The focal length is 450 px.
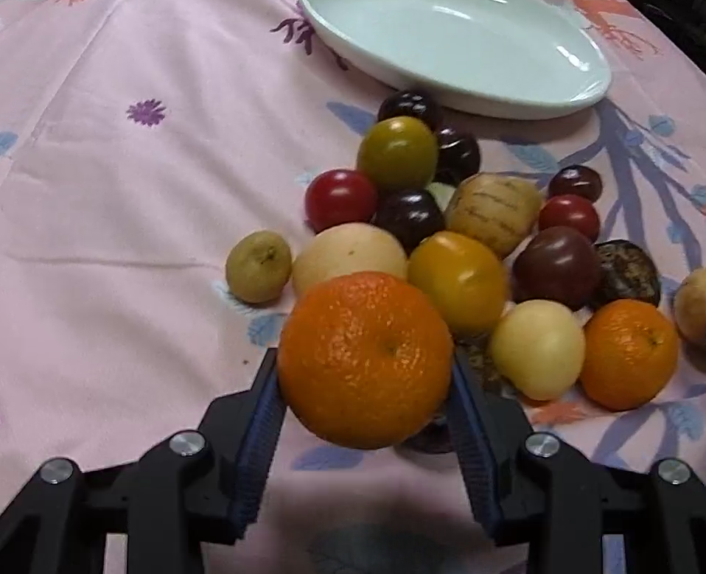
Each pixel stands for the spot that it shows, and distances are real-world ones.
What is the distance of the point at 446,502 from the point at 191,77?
0.909 feet

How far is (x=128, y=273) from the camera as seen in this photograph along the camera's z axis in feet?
0.59

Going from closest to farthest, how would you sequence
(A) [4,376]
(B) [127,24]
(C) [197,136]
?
(A) [4,376] < (C) [197,136] < (B) [127,24]

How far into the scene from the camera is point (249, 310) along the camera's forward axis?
7.06 inches

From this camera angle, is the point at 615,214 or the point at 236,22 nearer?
the point at 615,214

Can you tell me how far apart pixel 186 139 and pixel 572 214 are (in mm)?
206

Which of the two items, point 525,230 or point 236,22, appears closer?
point 525,230

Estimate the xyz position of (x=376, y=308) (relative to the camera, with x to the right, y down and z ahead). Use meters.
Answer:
(0.006, 0.005, 0.110)

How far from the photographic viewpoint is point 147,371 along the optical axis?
0.16 metres

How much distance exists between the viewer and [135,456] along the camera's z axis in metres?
0.14

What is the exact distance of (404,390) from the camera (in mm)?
102

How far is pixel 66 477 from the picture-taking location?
0.07m

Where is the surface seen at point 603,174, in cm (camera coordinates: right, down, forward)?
(16.8, -7.2, 26.4)

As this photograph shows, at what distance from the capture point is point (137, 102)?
0.787 ft

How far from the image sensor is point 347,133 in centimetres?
24.4

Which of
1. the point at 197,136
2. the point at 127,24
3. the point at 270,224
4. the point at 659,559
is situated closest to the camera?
the point at 659,559

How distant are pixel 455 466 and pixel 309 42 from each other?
29.2cm

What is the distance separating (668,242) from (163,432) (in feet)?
0.95

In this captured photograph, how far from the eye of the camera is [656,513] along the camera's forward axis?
0.193 feet

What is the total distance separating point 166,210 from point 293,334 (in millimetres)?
124

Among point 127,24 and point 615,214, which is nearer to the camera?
point 615,214

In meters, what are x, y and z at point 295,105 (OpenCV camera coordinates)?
(-0.035, -0.109, 0.255)

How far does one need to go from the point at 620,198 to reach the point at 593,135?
0.07 meters
